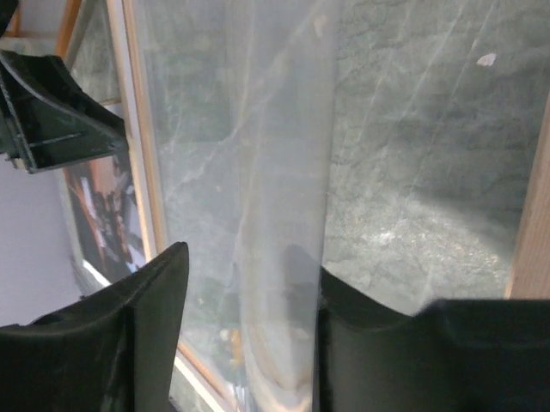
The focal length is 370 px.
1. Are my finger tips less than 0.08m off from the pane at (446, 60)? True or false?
False.
